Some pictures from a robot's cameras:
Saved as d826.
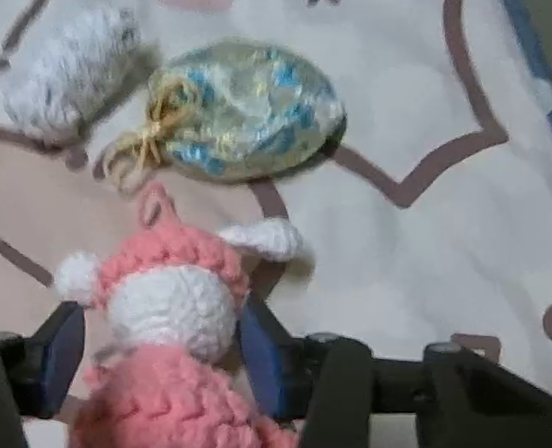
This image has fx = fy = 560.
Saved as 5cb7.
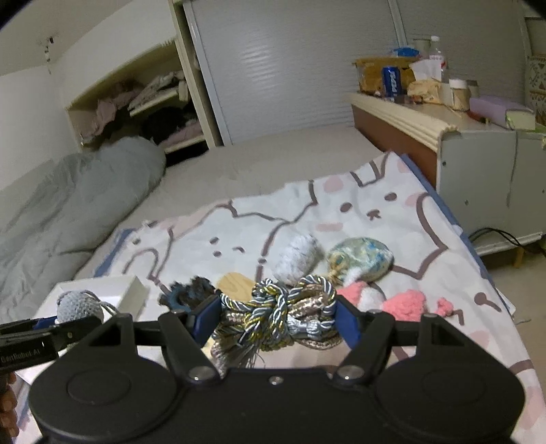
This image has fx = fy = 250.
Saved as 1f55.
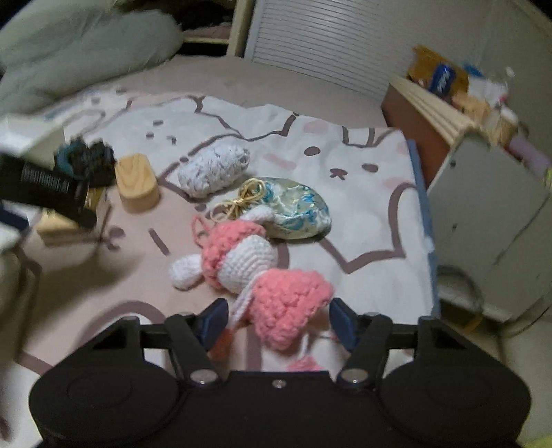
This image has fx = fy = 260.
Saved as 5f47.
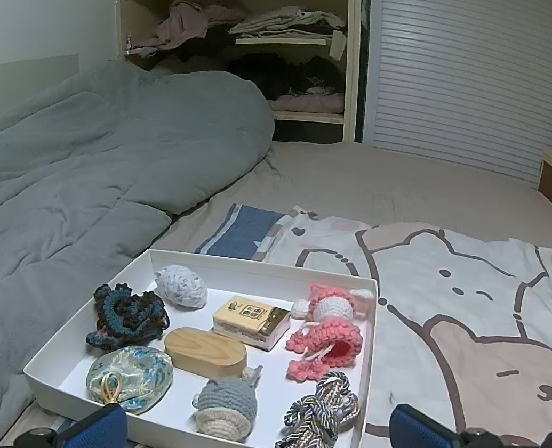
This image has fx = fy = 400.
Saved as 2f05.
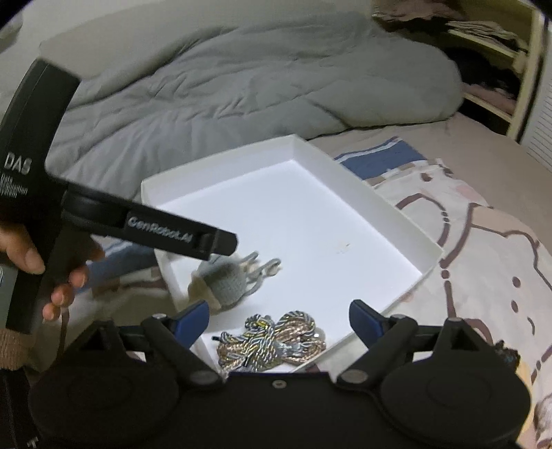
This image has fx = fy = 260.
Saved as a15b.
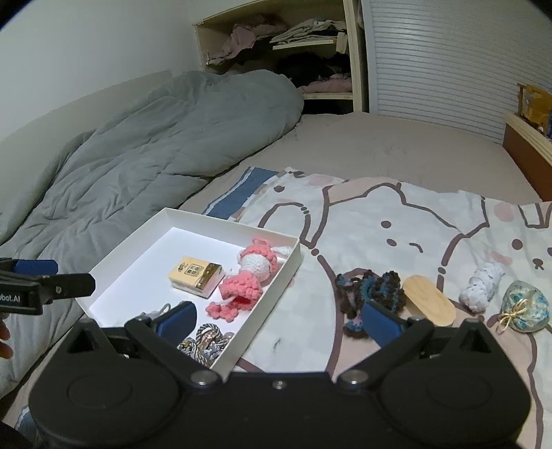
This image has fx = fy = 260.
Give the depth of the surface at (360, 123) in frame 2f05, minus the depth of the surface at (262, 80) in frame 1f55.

-12.7 cm

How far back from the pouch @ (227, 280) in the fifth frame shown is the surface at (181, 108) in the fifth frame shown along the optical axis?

19.3 cm

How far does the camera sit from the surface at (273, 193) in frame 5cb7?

58.2 cm

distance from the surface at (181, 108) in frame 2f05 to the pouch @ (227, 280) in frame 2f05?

37.7 cm

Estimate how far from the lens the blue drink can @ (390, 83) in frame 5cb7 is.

61.9 cm

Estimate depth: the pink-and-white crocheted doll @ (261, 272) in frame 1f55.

16.1 cm

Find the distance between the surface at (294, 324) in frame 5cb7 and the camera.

13.2 cm

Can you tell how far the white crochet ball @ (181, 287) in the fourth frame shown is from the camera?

45.9 cm

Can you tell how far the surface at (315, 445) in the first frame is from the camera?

6.6 cm

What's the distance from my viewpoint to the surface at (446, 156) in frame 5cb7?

31.9 cm

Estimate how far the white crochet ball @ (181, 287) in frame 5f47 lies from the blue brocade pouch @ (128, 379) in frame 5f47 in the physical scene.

14.9 cm

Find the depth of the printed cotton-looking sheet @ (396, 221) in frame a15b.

42.3 cm

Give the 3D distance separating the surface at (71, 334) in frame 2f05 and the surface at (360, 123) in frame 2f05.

67.0 cm

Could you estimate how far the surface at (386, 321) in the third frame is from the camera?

8.7 cm

